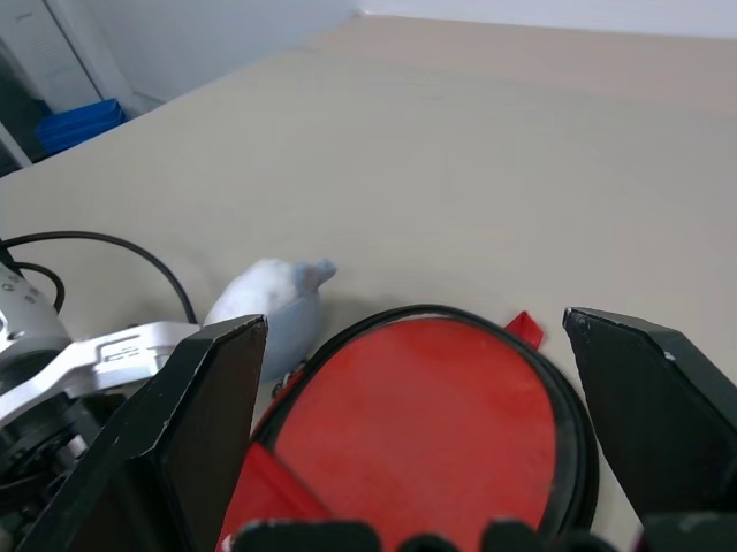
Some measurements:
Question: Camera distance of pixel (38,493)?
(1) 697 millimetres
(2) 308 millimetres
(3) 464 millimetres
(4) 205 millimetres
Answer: 4

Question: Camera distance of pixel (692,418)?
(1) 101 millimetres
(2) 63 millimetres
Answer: 2

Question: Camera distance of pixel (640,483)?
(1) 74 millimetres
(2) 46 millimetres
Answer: 1

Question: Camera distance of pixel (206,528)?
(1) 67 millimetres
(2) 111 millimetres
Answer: 1

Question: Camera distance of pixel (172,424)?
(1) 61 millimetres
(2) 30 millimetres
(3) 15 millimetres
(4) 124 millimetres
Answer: 1

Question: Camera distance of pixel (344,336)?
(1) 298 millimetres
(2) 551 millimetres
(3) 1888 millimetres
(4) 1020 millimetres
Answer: 1

